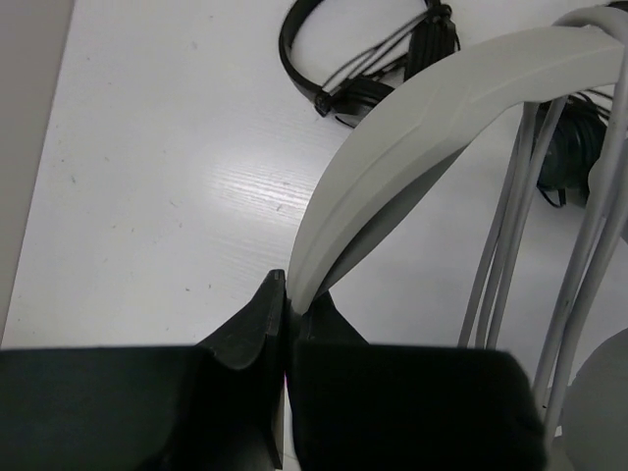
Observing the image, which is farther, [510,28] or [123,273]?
[123,273]

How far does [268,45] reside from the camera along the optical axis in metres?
0.389

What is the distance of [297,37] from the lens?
38.1cm

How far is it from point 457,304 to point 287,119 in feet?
0.808

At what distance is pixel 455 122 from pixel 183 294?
1.247 ft

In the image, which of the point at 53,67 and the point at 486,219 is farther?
the point at 53,67

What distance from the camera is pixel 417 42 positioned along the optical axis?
0.996 ft

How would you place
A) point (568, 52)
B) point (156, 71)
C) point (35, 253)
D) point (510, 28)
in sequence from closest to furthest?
point (568, 52)
point (510, 28)
point (156, 71)
point (35, 253)

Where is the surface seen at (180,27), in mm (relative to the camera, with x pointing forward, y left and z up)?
(405, 142, 224)

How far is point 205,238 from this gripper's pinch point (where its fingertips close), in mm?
280

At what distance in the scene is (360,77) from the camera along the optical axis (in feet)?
1.037

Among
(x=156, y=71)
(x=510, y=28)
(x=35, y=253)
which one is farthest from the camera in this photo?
(x=35, y=253)

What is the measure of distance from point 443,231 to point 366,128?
283mm

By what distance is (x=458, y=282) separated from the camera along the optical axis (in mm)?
363

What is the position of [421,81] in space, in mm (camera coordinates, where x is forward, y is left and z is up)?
(98, -27, 40)

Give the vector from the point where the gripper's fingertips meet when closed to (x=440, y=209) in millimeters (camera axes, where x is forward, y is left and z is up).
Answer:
(215, -125, 45)

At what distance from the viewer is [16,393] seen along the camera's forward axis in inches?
1.26

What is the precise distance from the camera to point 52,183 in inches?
17.22

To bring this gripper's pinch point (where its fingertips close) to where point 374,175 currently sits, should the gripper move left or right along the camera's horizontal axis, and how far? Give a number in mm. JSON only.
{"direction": "right", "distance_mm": 20}

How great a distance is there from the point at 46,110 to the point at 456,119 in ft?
1.633

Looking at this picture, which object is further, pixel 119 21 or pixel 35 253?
pixel 35 253

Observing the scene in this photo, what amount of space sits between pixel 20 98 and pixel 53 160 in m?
0.069

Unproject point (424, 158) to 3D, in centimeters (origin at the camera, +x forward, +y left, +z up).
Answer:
(8.8, -2.5, 1.8)

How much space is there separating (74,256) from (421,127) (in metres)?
0.459

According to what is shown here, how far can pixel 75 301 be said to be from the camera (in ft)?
1.433

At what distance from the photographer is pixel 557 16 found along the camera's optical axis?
34.1 centimetres

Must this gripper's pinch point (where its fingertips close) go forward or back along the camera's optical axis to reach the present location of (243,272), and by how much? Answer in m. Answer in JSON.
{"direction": "forward", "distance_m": 0.251}
